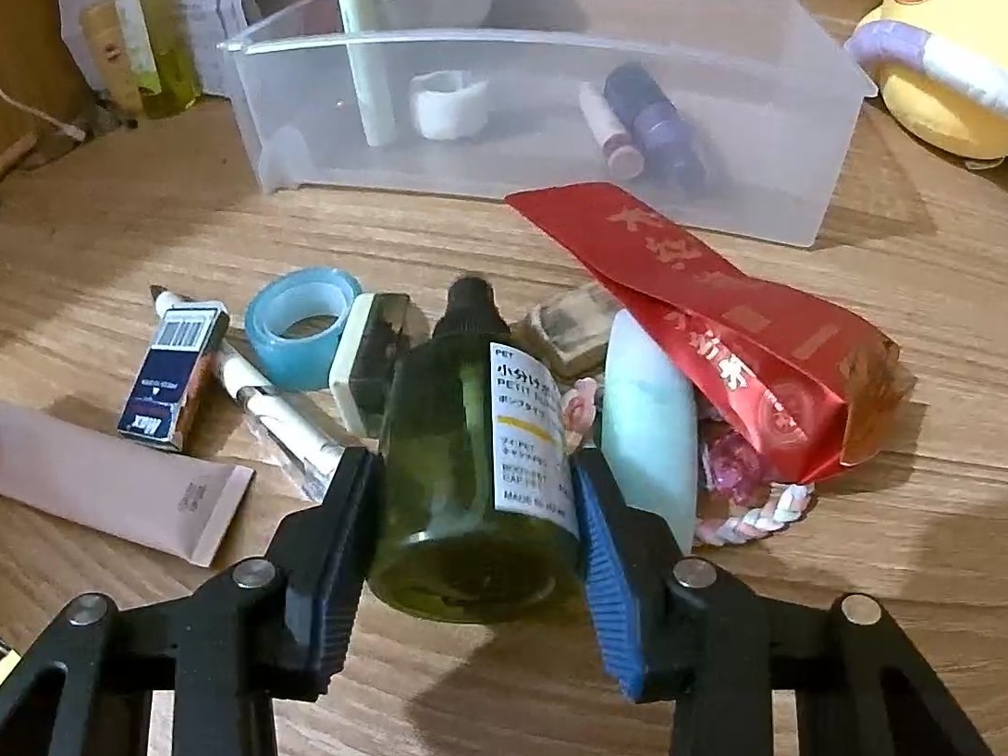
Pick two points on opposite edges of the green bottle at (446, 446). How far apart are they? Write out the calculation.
True size ~ 3.5 cm
Edges: (381, 441), (565, 456)
Apparent size = sqrt((565 - 381)**2 + (456 - 441)**2) = 185 px
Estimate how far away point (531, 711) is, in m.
0.100
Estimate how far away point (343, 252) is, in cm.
22.2
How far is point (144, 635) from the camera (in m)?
0.063
